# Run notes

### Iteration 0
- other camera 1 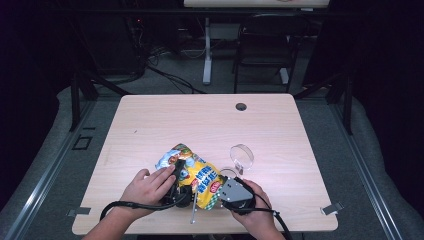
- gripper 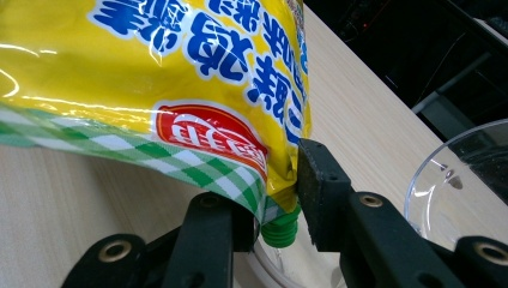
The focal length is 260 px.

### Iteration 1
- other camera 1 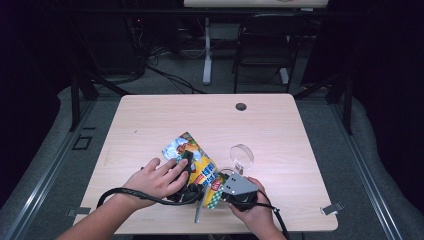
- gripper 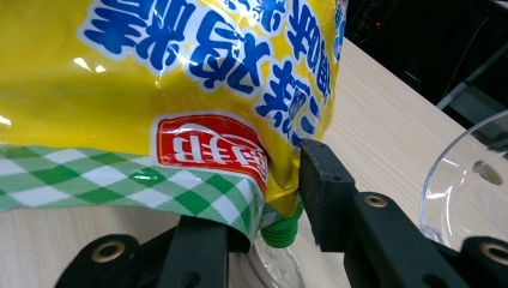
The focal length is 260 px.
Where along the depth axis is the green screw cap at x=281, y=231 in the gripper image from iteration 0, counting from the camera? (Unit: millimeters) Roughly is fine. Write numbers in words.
one hundred fourteen millimetres
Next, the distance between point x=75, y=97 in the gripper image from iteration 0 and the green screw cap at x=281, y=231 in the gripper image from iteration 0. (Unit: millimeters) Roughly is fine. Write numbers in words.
ninety millimetres
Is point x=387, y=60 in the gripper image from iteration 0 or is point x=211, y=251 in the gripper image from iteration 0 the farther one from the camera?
point x=387, y=60 in the gripper image from iteration 0
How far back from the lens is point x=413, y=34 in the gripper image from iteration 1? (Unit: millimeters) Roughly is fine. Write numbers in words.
one thousand five hundred thirty-three millimetres
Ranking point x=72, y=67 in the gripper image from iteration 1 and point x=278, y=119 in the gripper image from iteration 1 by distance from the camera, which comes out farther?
point x=278, y=119 in the gripper image from iteration 1
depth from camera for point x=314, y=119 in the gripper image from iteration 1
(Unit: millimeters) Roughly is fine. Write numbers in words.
one hundred fourteen millimetres
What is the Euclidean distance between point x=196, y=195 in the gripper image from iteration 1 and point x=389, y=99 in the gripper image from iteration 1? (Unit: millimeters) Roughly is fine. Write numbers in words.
four hundred forty-nine millimetres
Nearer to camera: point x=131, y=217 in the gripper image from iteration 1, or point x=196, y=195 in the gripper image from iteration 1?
point x=196, y=195 in the gripper image from iteration 1
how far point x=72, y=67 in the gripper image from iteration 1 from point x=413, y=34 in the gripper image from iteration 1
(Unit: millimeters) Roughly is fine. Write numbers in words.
one thousand eight hundred eighty-five millimetres
